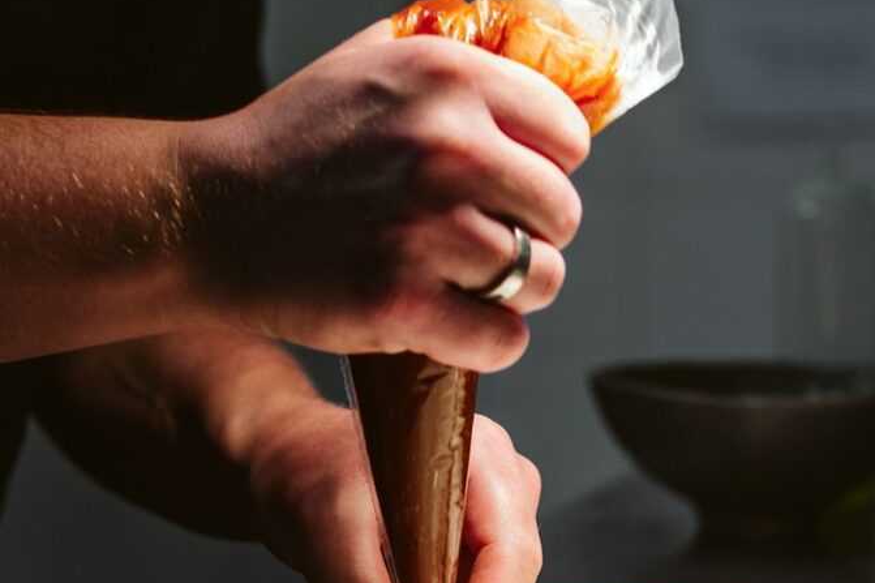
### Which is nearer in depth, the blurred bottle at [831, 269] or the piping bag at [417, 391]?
The piping bag.

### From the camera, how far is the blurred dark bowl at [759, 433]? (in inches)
48.3 inches.

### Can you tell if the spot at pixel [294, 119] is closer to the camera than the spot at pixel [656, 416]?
Yes.

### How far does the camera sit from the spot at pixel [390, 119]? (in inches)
30.3 inches.

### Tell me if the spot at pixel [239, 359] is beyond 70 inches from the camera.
No.

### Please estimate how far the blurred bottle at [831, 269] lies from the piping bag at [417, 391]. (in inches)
30.5 inches.

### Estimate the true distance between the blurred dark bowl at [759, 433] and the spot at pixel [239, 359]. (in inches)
10.8 inches.

